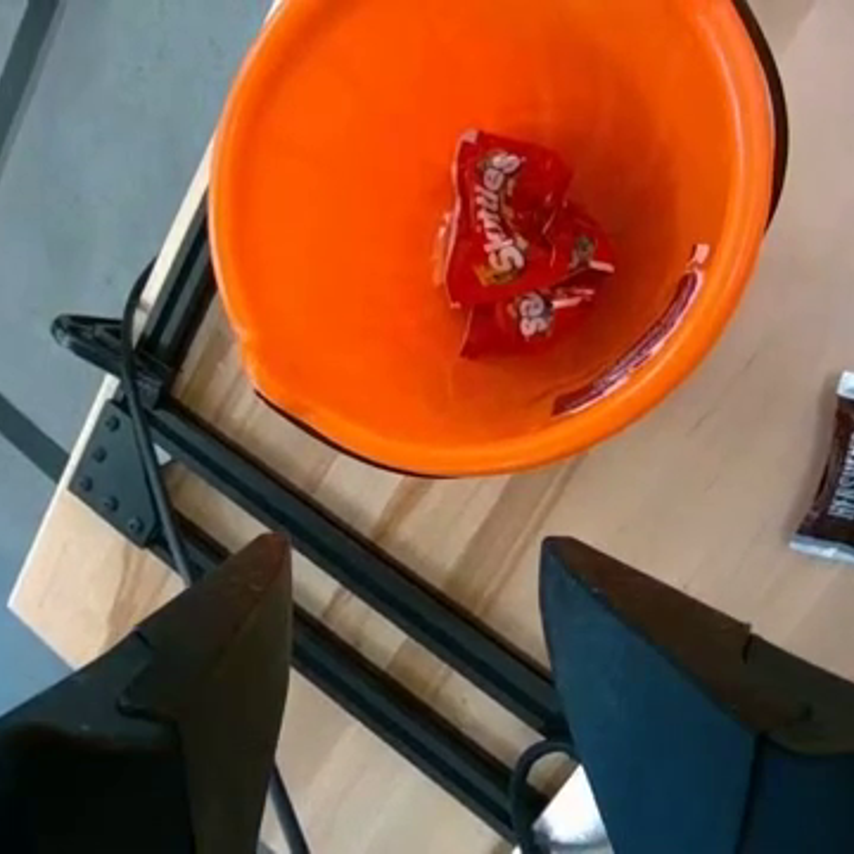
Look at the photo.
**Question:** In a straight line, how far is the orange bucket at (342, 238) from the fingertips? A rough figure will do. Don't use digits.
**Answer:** Two hundred fourteen millimetres.

